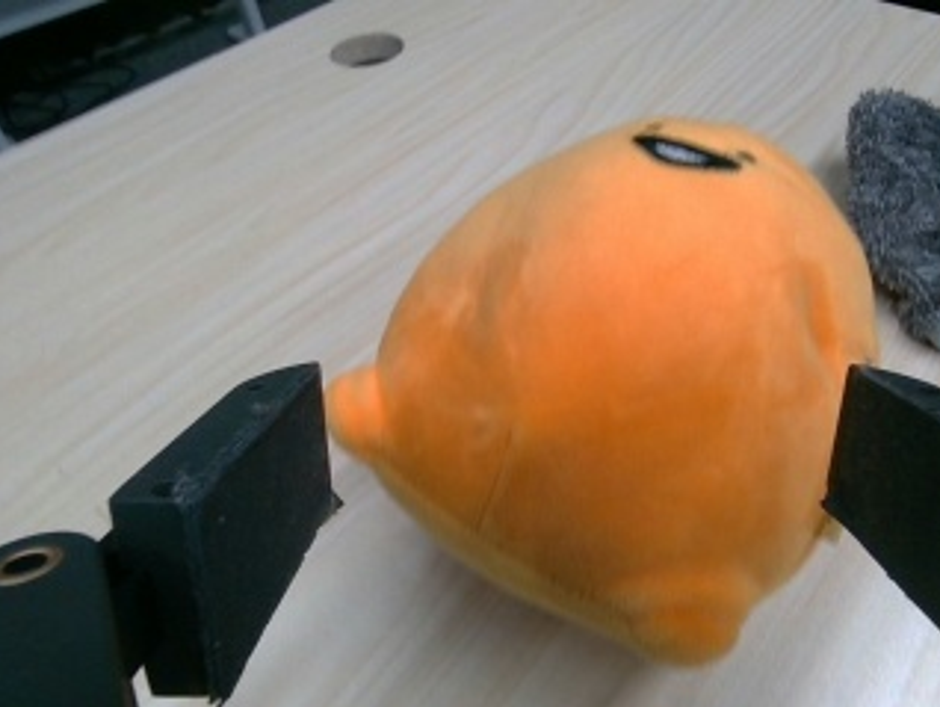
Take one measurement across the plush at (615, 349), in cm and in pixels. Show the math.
Real size ≈ 9.9 cm
Opposite edges: (468, 217), (825, 536)
Size in the image = √((825 − 468)² + (536 − 217)²) = 479 px
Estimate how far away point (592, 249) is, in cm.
10.3
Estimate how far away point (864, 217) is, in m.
0.261
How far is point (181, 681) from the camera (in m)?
0.068
